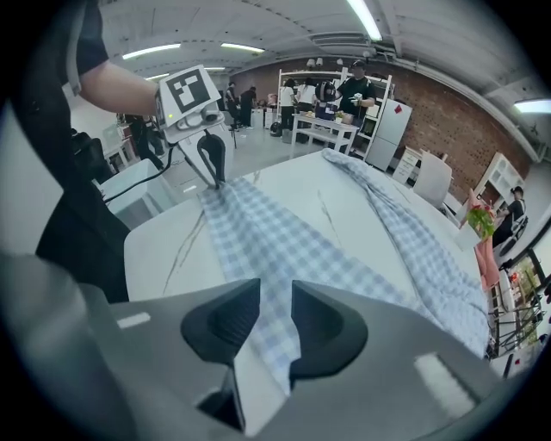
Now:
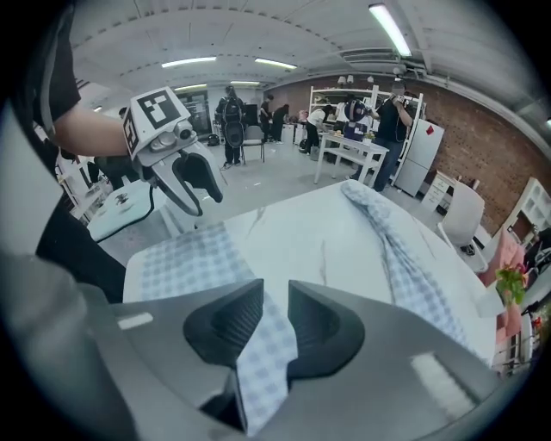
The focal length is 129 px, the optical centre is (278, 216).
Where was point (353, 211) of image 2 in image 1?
[336, 171]
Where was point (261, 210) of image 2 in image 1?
[256, 173]
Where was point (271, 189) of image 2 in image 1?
[247, 173]
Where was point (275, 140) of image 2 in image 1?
[245, 126]
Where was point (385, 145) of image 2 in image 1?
[355, 124]
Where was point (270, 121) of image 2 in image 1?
[238, 107]
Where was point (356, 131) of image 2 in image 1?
[327, 111]
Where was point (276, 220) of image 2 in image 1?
[273, 179]
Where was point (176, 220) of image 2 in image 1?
[160, 209]
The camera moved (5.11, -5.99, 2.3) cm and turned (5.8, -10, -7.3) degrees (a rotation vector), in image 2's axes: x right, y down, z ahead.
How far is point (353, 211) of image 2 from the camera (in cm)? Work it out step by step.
Same point in image 1: (336, 171)
Lens distortion: too large to triangulate
Depth ≈ 30.2 cm
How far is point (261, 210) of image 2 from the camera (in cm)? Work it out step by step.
Same point in image 1: (256, 173)
Lens distortion: small
With the camera's turn undone = (256, 173) rotated by (-5.8, 10, 7.3) degrees = (284, 187)
Disparity in x = 284 − 261 = 23 px
Pixels from centre = 284 − 278 = 6 px
Depth = (focal length × move right − pixels from centre × move ahead) ÷ disparity = (129 × 5.11 − 6 × 2.3) ÷ 23 = (659.19 − 13.8) ÷ 23 = 645.39 ÷ 23 = 28.1 cm
